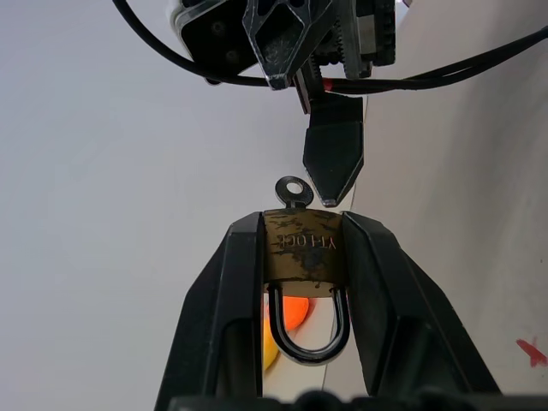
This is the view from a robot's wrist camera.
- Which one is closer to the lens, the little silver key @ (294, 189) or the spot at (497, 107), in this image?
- The little silver key @ (294, 189) is in front.
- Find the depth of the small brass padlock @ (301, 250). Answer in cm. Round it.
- 9 centimetres from the camera.
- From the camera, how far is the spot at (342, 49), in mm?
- Around 159 millimetres.
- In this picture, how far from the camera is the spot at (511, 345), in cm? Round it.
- About 15 centimetres from the camera.
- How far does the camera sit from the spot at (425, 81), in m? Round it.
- I'd say 0.19 metres.
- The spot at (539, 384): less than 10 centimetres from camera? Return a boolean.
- false
